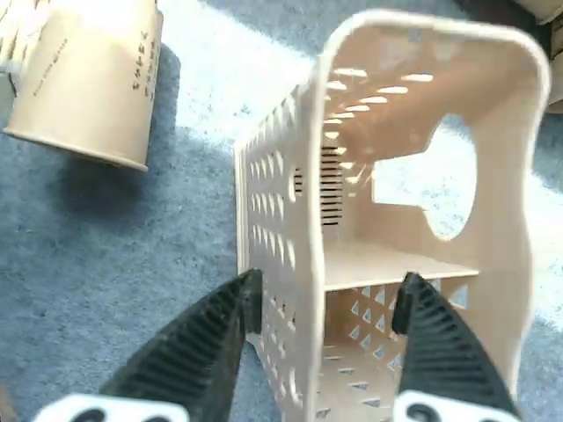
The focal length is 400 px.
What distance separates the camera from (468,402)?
0.077 metres

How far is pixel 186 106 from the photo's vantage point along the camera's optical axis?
0.260m

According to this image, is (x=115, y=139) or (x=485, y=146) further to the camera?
(x=115, y=139)

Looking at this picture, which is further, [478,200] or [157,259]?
[157,259]

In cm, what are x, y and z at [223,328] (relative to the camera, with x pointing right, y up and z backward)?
(-1.7, -3.0, -10.1)

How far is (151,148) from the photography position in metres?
0.262

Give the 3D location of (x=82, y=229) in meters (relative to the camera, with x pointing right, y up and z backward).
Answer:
(-0.138, -0.011, -0.264)

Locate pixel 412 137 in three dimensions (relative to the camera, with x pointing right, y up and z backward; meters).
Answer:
(0.058, 0.036, -0.193)

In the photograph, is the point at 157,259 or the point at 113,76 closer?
the point at 113,76

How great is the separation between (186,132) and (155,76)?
0.149ft

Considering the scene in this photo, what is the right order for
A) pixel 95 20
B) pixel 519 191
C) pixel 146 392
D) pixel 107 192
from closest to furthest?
pixel 146 392
pixel 519 191
pixel 95 20
pixel 107 192

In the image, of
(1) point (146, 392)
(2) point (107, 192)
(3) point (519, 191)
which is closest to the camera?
(1) point (146, 392)

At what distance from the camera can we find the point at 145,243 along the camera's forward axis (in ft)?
0.879

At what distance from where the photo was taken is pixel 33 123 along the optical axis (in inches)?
7.09

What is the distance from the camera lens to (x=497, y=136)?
14.9cm

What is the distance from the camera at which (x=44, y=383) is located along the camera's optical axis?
0.272 meters

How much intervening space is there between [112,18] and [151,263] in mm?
151

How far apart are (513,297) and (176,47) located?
0.233 m

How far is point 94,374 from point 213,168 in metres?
0.163

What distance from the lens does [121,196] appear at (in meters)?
0.264

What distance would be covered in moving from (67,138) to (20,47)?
4.51 inches

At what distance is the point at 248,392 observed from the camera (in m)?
0.280

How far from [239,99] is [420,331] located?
20.4 cm
